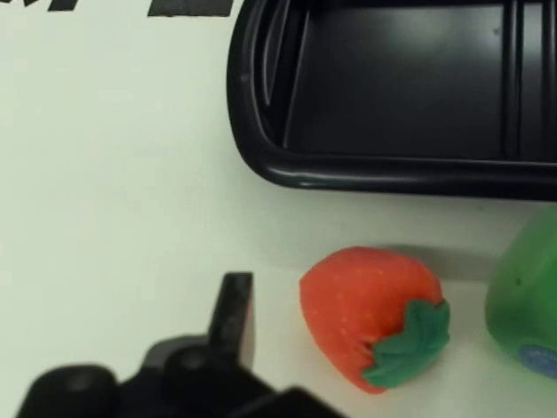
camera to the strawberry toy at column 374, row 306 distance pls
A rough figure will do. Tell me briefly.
Roughly 22 centimeters.
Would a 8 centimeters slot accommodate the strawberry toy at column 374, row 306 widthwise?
Yes
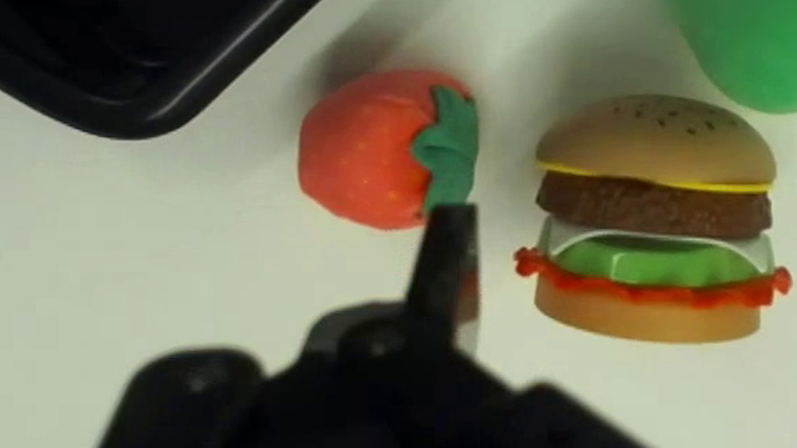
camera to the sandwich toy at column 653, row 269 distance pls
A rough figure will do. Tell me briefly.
Roughly 25 centimeters.
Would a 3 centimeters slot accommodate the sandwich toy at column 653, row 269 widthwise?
No
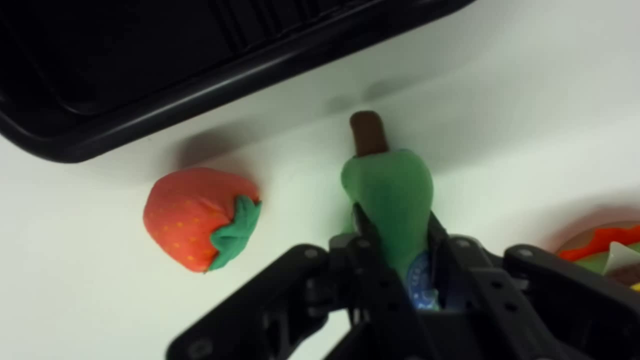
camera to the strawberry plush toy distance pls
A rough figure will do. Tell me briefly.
Roughly 16 centimeters.
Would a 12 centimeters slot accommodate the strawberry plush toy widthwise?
Yes
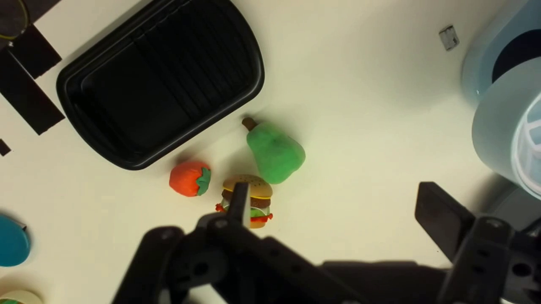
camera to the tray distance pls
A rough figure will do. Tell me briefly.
Roughly 40 centimeters.
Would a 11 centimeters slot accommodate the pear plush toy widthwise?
Yes
